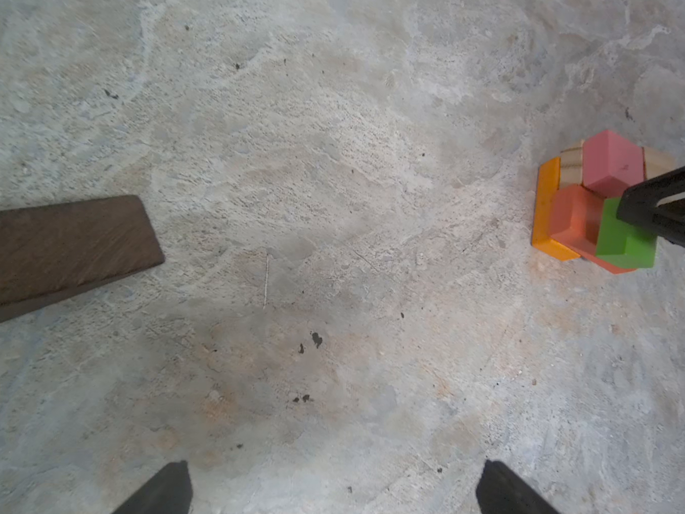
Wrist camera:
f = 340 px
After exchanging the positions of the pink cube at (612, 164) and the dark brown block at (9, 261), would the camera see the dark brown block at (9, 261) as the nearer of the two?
no

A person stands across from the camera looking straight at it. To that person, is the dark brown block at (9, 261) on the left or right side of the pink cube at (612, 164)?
right

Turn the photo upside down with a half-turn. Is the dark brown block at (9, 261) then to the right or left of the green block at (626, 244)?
right

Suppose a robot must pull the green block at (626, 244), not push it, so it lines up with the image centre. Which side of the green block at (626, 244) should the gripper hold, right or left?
left

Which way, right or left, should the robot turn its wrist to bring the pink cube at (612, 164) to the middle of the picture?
right

